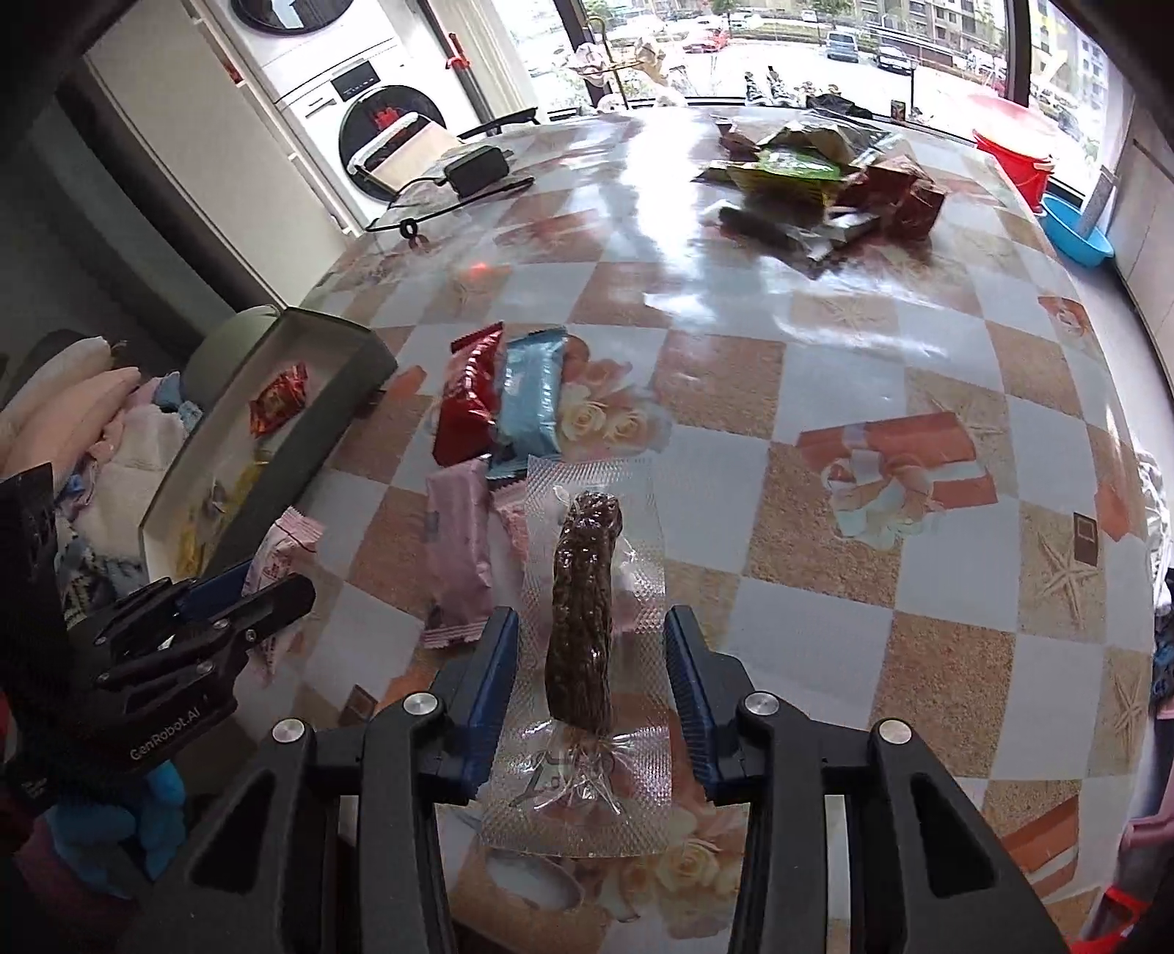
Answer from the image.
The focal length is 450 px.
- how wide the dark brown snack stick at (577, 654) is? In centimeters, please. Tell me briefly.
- 1.5 centimetres wide.
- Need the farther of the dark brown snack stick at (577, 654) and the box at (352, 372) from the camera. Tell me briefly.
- The box is the farther one.
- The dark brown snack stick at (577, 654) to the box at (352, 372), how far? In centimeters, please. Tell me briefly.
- 25.3 centimetres
